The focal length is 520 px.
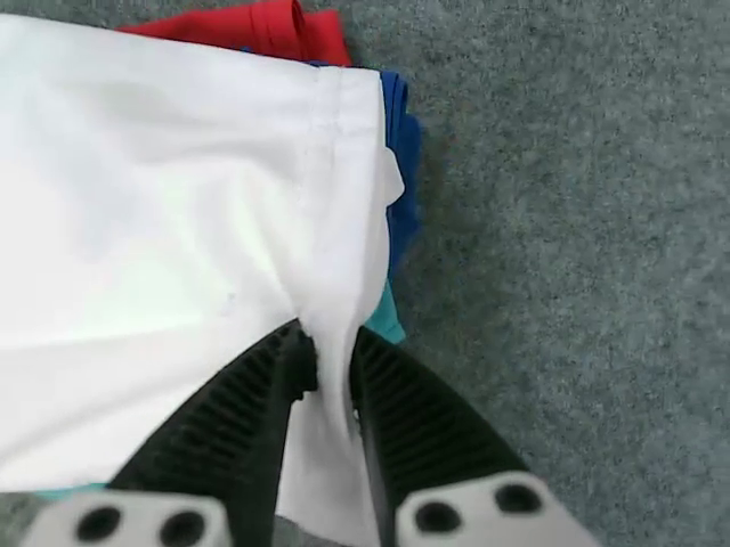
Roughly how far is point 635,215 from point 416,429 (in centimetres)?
23.3

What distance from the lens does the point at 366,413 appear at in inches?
4.01

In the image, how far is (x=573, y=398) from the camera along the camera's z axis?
27.3 centimetres

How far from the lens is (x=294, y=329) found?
129 mm

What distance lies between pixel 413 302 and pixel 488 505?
18.8cm

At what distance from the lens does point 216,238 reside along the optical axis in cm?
16.4

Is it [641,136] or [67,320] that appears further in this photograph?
[641,136]

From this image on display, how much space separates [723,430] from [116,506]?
1.055ft

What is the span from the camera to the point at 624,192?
0.275 meters

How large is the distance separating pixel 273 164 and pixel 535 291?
0.543 ft

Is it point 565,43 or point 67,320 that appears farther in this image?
point 565,43

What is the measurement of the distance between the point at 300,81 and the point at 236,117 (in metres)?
0.024

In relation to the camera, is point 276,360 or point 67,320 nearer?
point 276,360

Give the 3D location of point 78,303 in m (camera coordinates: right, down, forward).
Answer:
(-0.090, 0.012, 0.168)

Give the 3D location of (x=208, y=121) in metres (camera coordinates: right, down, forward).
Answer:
(-0.049, -0.047, 0.168)

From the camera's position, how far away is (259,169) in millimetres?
162

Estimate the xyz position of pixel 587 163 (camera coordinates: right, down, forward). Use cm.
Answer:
(12.0, -5.3, 27.1)

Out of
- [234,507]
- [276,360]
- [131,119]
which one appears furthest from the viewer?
[131,119]

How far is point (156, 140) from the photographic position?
166mm

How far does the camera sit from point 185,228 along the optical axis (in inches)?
6.49

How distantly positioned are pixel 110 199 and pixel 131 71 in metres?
0.043

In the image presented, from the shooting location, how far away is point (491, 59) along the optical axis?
0.857 ft

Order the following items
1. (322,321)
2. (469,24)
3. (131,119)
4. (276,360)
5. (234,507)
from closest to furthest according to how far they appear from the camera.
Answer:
(234,507) < (276,360) < (322,321) < (131,119) < (469,24)
